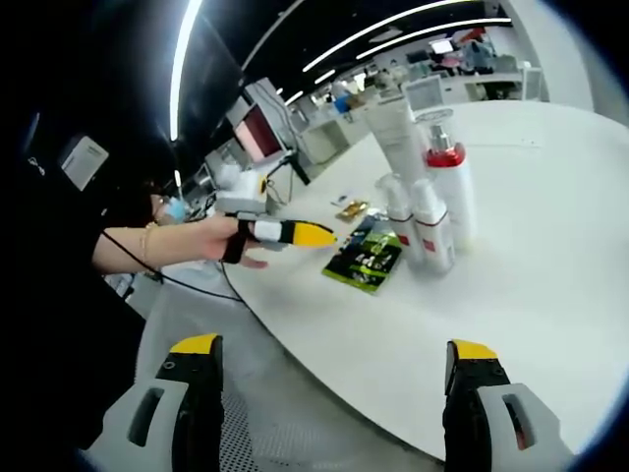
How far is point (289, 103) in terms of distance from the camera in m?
4.246

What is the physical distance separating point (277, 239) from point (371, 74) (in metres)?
5.000

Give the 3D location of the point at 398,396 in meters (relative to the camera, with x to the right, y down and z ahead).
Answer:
(0.067, 0.143, 0.147)

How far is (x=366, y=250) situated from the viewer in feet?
1.044

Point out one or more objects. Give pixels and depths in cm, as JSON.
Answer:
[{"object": "red collar", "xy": [445, 157], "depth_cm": 15.8}]

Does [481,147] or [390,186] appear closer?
[390,186]

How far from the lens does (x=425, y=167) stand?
0.594ft

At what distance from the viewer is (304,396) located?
198mm

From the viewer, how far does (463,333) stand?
15.7 centimetres

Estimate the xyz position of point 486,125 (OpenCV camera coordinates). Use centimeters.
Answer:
(49.6, -36.8, 41.8)

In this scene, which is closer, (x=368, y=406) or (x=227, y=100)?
(x=368, y=406)

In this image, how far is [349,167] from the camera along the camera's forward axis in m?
0.654

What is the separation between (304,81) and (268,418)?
565.3 cm

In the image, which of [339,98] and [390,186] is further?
[339,98]

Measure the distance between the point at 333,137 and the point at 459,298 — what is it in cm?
396.8

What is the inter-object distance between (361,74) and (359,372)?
535.7cm

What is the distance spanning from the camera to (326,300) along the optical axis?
0.291 m

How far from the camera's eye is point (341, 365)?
204 millimetres
